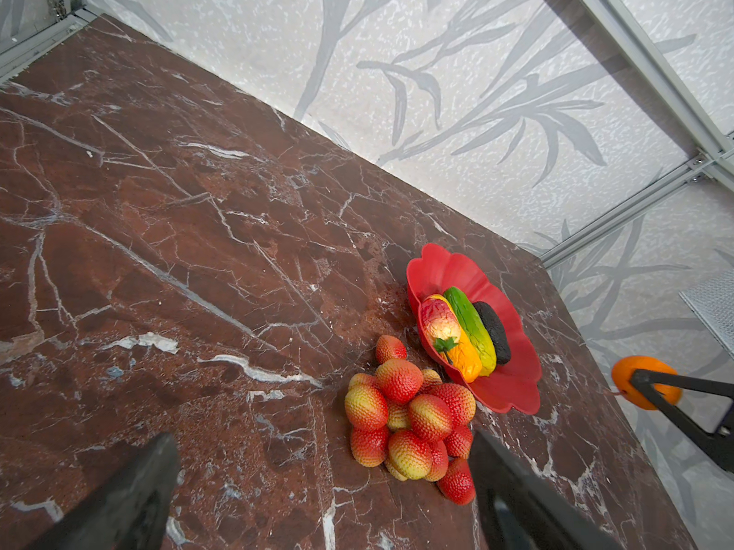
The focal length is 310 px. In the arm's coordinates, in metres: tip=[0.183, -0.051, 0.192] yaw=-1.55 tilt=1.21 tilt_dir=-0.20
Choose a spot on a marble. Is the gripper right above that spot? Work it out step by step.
Marble: at (148, 256)
Spot straight below the gripper: (187, 506)
Offset right in the picture ≈ -0.086 m
Offset up in the picture ≈ 0.186 m
Picture right, in the arm's axes = (cos(yaw), sin(yaw)) = (cos(-1.55), sin(-1.55)) = (0.021, -1.000)
Picture up, in the arm's axes = (-sin(yaw), cos(yaw)) = (1.000, 0.021)
Move = offset right · picture right + offset up · picture up = -0.086 · (0.021, -1.000) + 0.186 · (1.000, 0.021) = (0.184, 0.090) m
New position = tip + move = (0.183, -0.051) + (0.184, 0.090) = (0.367, 0.039) m
Distance to move = √(0.184² + 0.090²) = 0.205 m
Lined up (within 0.02 m)? 0.205 ≥ 0.02, so no
